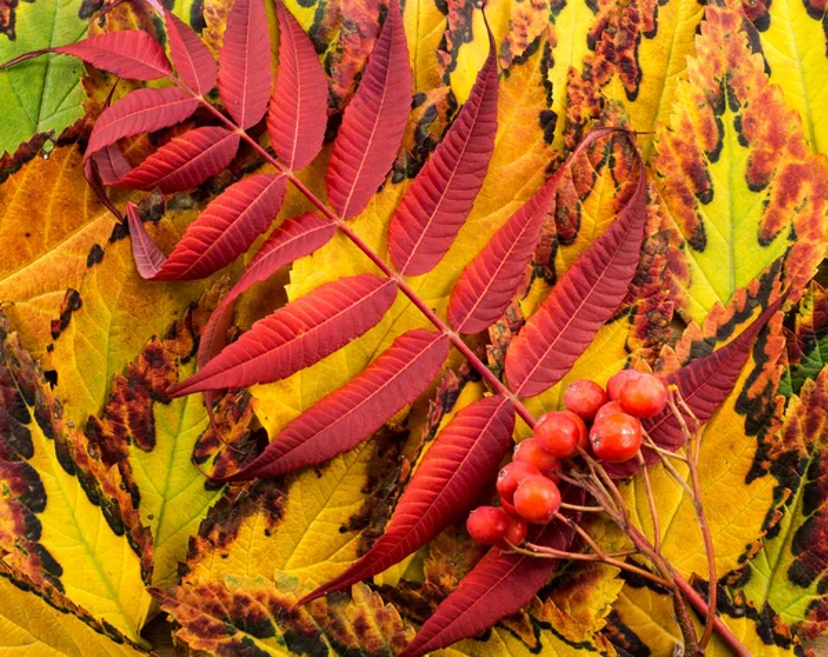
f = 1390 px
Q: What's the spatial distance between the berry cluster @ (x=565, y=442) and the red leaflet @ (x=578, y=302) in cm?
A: 3.7 cm.
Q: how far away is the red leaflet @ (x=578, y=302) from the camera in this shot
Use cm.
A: 33.6 cm.
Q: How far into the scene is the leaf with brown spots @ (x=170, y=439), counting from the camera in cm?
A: 35.6 cm.
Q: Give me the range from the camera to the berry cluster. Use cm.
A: 31.9 cm.
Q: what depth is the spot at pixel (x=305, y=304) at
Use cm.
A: 33.7 cm.
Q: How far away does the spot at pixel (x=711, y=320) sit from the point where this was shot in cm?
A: 34.5 cm.
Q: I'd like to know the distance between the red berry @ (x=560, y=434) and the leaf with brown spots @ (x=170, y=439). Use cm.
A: 10.3 cm.
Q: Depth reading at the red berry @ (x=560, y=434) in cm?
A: 31.9 cm.
